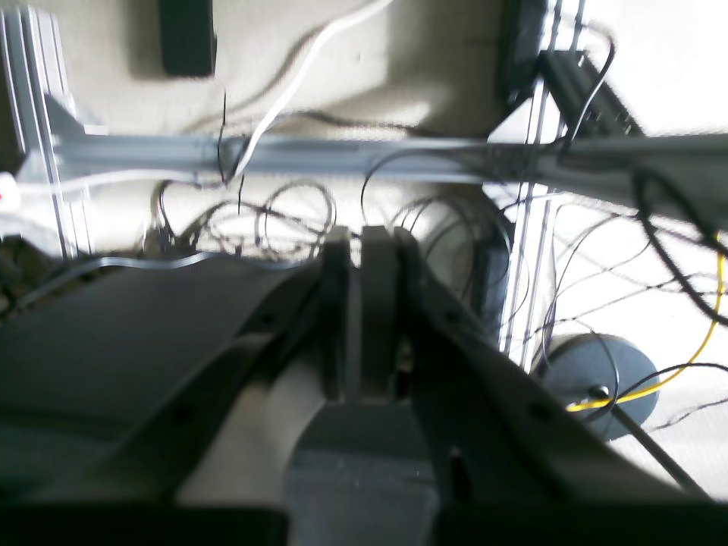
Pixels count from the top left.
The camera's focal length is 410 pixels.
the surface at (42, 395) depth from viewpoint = 12 in
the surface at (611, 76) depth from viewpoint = 26 in
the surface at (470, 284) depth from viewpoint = 29 in
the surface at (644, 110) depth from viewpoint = 27 in
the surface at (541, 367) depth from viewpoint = 31 in
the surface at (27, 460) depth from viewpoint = 12 in
